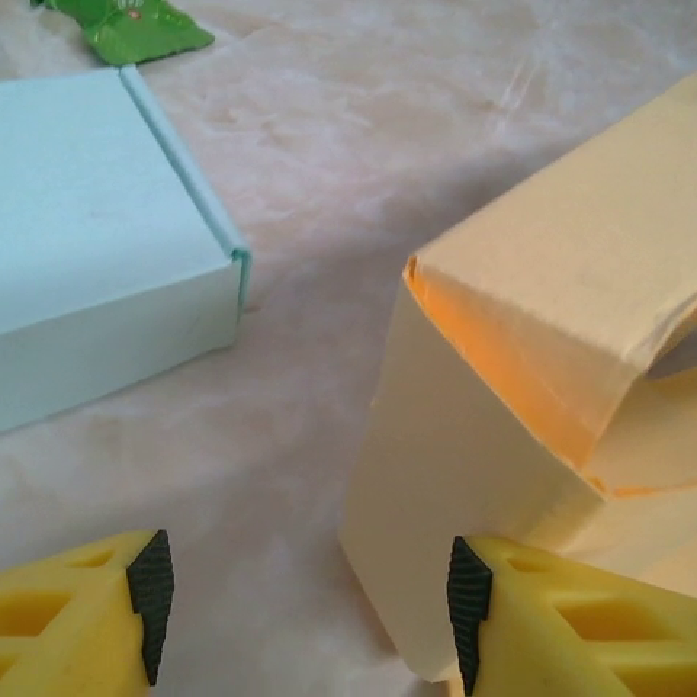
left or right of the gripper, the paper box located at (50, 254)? left
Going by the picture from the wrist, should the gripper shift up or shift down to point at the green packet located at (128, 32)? up
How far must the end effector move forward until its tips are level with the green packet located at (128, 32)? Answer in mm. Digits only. 244
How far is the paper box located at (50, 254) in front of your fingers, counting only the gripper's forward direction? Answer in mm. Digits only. 82
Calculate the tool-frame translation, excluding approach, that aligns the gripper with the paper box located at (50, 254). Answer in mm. 72 to the left, then 28 up
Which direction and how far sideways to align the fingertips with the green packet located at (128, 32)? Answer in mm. 89 to the left
